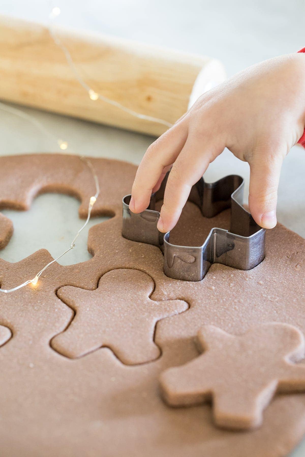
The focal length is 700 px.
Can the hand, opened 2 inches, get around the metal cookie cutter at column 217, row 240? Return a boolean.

false

